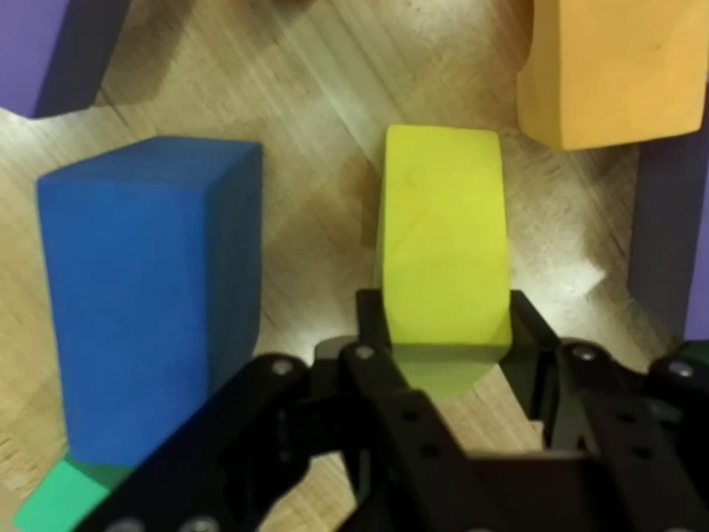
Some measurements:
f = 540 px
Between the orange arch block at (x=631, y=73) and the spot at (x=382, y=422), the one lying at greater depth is the orange arch block at (x=631, y=73).
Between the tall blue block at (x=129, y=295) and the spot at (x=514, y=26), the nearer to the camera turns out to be the tall blue block at (x=129, y=295).
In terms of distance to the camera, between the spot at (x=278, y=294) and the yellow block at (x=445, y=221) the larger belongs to the spot at (x=278, y=294).
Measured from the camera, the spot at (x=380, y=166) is 7 inches away.
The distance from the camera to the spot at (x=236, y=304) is 6 inches.
